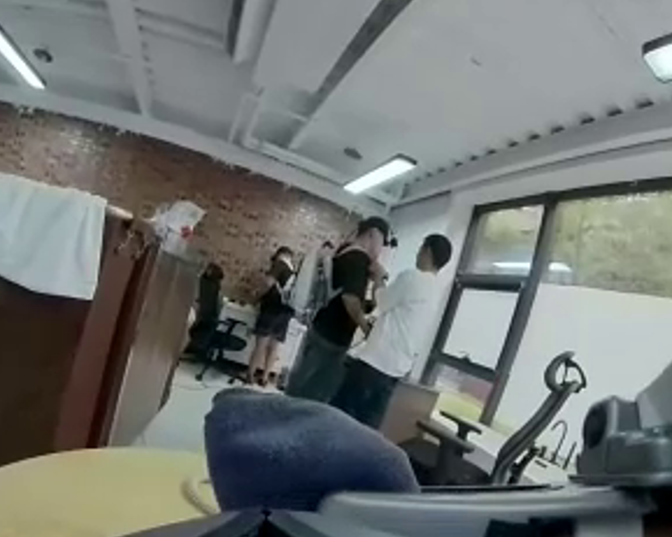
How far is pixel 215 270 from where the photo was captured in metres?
3.493

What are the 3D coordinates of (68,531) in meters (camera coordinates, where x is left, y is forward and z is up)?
(0.228, 0.192, -0.225)

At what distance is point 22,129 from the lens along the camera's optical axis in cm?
316.6

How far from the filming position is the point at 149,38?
261.4cm

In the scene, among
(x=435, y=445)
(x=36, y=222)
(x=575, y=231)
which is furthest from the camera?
(x=575, y=231)

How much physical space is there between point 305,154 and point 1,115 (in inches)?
151.82

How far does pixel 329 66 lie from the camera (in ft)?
7.661

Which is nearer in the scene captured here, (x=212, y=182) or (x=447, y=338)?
(x=447, y=338)

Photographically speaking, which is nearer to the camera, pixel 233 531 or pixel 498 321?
pixel 233 531

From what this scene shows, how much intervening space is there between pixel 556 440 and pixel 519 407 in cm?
49.0

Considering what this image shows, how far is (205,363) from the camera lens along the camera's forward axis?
10.553 ft

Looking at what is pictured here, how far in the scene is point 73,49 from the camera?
272.3cm

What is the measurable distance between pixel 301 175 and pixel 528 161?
2.598m

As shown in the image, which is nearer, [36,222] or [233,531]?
[233,531]

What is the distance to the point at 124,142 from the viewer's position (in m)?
3.693

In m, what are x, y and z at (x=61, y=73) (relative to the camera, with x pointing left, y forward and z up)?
(2.923, 3.115, 2.429)

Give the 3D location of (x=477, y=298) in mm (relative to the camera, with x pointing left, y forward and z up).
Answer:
(-1396, 3460, -263)

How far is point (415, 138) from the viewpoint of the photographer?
3.510m

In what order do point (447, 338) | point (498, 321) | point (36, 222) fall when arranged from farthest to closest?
1. point (447, 338)
2. point (498, 321)
3. point (36, 222)

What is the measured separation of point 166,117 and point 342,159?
2.169 metres

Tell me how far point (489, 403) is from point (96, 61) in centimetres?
491.4

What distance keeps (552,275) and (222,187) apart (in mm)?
3529

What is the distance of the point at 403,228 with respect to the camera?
449.9 centimetres
